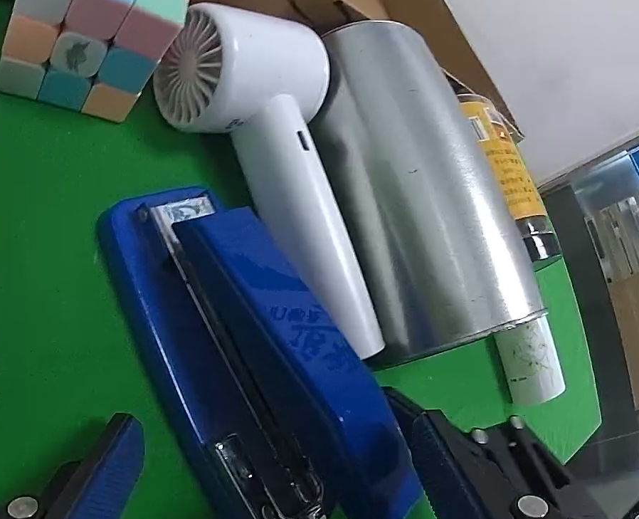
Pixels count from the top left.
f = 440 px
- Where along the depth axis is the silver can at (x=418, y=191), counting from the camera, in cm? Use a full sentence.
- From the lens, the silver can at (x=418, y=191) is about 18.3 cm away.
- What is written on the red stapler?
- The stapler is blue, not red; its lettering is hard to read.
- Tell me: the yellow-labelled bottle at (x=511, y=162) or the pastel puzzle cube at (x=98, y=27), which is nearer the camera? Use a full sentence.
- Between the yellow-labelled bottle at (x=511, y=162) and the pastel puzzle cube at (x=98, y=27), the lens is nearest to the pastel puzzle cube.
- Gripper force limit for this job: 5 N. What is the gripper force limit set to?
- 5 N
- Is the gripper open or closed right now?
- The gripper is open.
- If I drew a straight line from the silver can at (x=418, y=191) to the white tube at (x=532, y=362), how long would it be, in cm? Use a full sentence.
- The silver can at (x=418, y=191) and the white tube at (x=532, y=362) are 19.4 cm apart.
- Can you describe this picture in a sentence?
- Several everyday items, including a stapler, a white handheld device like a hair dryer or fan, a metal cylinder and a colourful puzzle cube, sit close together on a green surface between the gripper's fingers.
